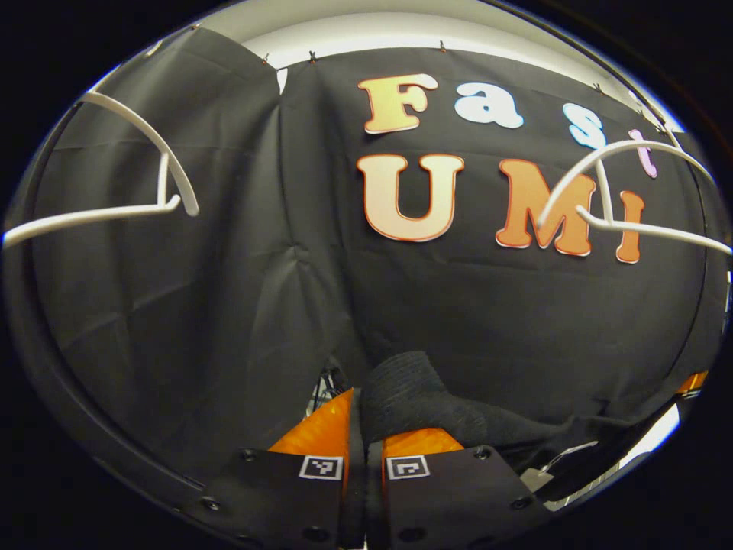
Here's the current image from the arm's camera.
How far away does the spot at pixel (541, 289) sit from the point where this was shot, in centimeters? Seen from the camera, the spot at pixel (541, 289) lies at a depth of 69.8 centimeters.
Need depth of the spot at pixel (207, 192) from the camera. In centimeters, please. In camera coordinates, the spot at pixel (207, 192) has a depth of 54.3 centimeters.
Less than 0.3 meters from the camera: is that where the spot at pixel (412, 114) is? No
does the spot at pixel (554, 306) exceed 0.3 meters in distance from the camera Yes
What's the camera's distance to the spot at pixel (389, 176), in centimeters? The spot at pixel (389, 176) lies at roughly 76.9 centimeters from the camera.
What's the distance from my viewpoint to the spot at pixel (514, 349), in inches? The z-distance from the camera to the spot at pixel (514, 349) is 30.5 inches.
